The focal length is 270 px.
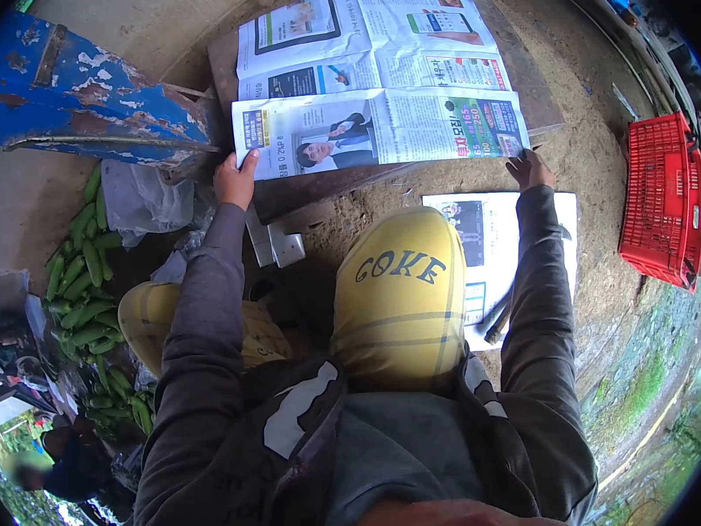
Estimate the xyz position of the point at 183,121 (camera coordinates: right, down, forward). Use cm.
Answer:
(-28.2, -24.3, 34.8)

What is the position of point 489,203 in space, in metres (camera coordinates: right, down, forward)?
(0.361, -0.153, 0.620)

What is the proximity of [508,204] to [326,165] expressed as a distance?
0.499 m

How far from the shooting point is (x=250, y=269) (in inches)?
26.51

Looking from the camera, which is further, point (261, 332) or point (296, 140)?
point (261, 332)

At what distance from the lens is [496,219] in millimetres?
624

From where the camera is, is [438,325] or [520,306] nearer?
[438,325]

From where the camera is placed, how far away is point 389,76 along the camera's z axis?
40.1 cm

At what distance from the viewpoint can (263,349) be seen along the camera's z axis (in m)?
0.422

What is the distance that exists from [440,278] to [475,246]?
0.482m

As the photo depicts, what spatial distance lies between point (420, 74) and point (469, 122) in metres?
0.129

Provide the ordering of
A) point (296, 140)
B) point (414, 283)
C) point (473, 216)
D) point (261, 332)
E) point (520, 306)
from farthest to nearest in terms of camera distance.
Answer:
point (473, 216) > point (261, 332) > point (296, 140) > point (520, 306) > point (414, 283)

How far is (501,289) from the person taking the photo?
2.165 ft

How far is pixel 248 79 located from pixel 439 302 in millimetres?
520

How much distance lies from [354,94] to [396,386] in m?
0.458

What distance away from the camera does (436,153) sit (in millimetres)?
407

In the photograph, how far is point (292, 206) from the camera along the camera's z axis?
0.449 m

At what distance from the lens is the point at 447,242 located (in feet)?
0.786

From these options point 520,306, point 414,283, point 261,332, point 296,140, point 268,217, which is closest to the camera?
point 414,283

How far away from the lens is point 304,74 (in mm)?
411

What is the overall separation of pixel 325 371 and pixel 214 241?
22.8 centimetres

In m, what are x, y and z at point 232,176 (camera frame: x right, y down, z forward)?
(-0.182, -0.135, 0.375)

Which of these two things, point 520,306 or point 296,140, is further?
point 296,140
